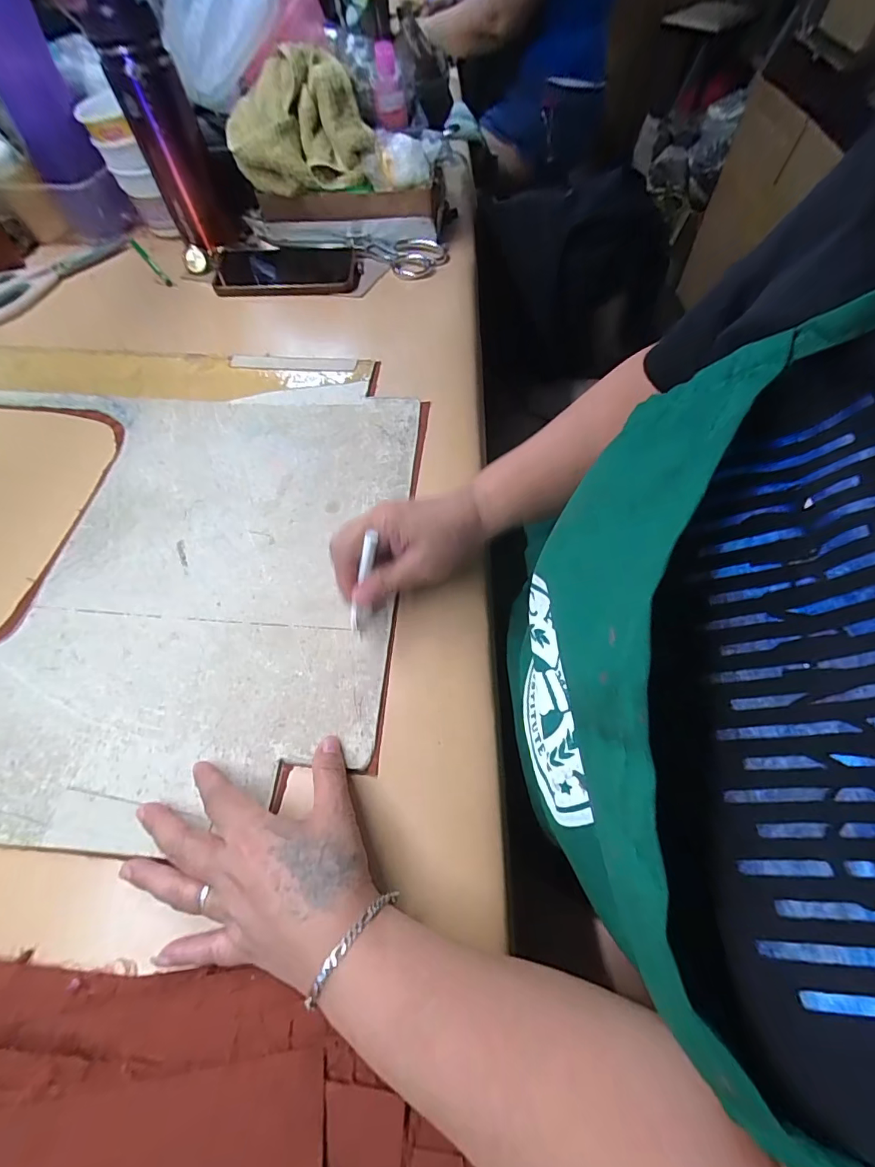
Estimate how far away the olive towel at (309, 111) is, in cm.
52.5
